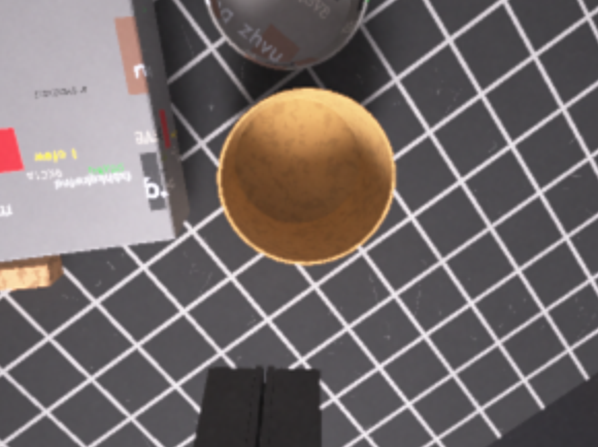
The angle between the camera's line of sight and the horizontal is 74°.
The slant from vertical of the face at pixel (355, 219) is 4°.
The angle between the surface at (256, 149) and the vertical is 90°.
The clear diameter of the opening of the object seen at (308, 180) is 6.7 centimetres.
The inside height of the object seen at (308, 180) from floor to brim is 4.6 centimetres.
